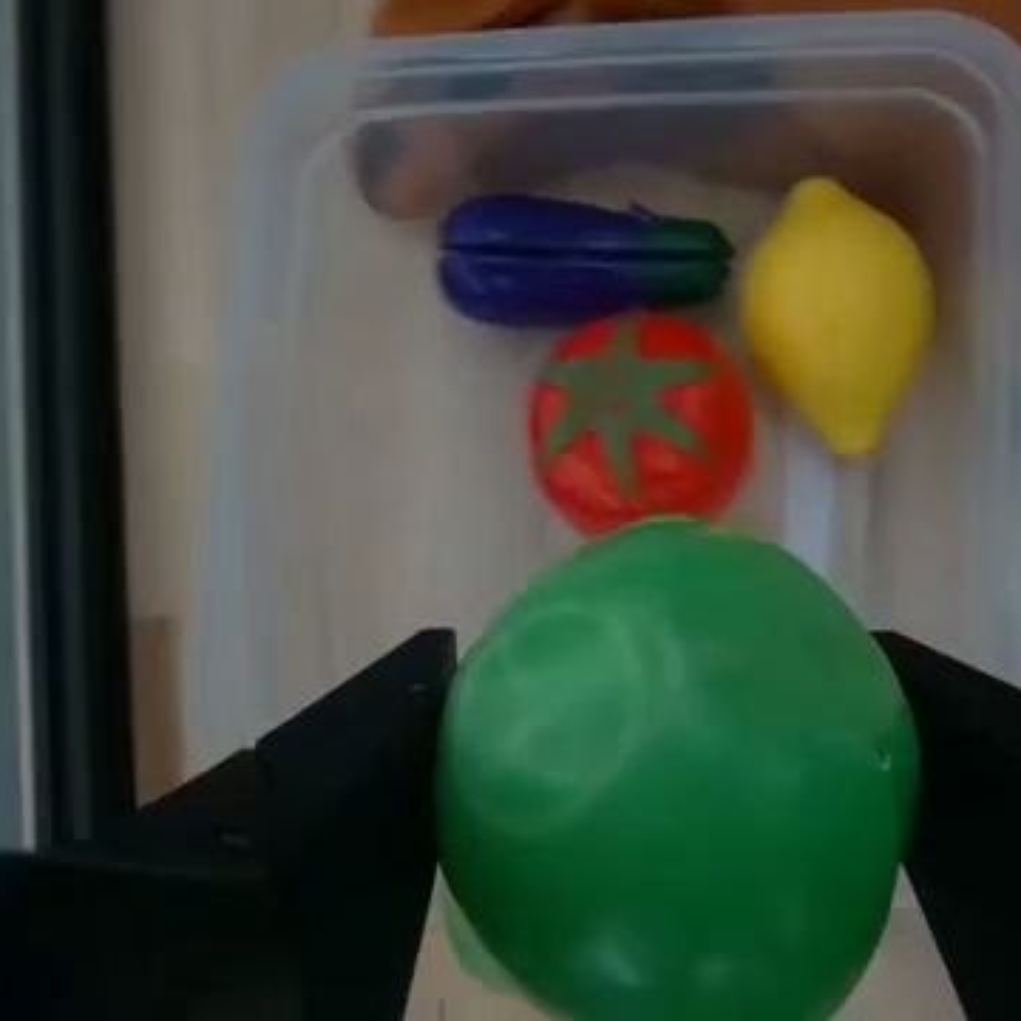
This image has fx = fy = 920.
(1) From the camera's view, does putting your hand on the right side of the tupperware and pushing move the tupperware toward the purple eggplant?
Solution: Yes
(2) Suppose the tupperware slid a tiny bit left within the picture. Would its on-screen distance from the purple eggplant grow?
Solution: No
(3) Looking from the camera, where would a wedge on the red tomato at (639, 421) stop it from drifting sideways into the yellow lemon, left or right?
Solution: Right
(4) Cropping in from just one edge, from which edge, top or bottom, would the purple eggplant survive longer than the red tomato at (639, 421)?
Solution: Bottom
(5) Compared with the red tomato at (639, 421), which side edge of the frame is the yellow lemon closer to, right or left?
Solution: Right
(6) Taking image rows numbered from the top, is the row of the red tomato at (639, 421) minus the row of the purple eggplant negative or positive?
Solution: Positive
